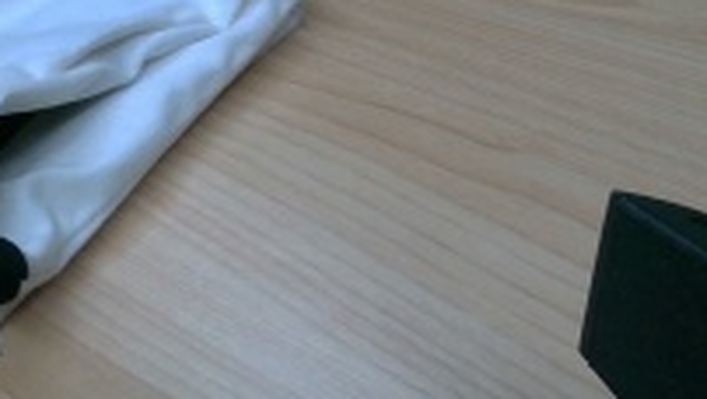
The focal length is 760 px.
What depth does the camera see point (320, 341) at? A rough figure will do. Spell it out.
eighteen centimetres

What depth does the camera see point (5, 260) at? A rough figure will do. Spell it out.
sixteen centimetres

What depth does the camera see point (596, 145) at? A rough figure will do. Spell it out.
twenty-three centimetres

